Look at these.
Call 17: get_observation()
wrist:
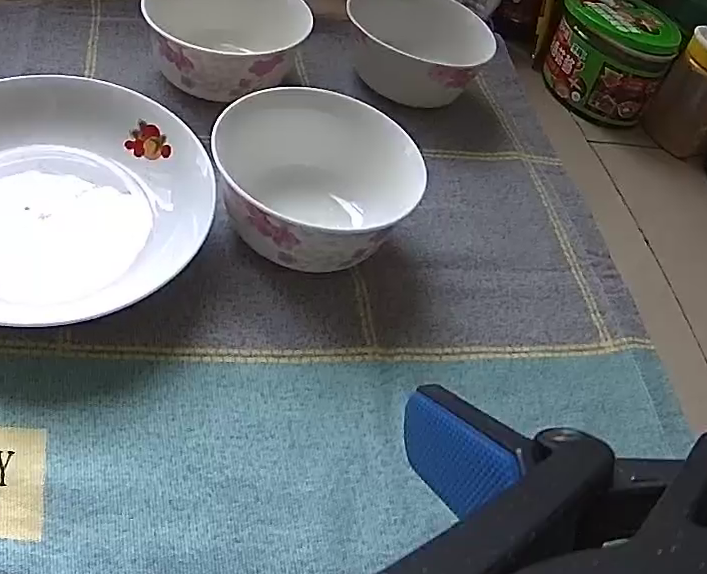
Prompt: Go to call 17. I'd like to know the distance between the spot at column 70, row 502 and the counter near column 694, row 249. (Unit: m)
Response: 0.445

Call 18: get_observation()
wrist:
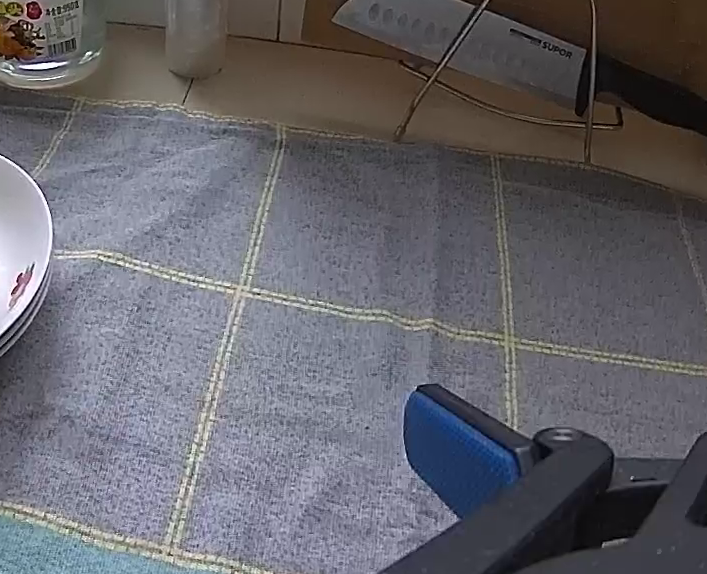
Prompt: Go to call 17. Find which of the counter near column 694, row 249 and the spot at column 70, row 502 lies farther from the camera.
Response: counter near column 694, row 249

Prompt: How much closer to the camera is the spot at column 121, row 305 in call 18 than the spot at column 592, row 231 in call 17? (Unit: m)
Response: 0.102

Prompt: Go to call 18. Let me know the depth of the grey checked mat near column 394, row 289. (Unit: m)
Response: 0.426

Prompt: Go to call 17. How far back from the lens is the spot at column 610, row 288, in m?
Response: 0.451

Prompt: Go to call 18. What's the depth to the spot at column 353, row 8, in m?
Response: 0.474

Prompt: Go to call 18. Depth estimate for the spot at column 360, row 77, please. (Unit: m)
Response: 0.571

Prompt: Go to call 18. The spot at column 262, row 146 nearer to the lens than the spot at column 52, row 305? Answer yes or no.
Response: no

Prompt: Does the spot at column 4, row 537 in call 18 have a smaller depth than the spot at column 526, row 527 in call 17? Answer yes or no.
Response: no

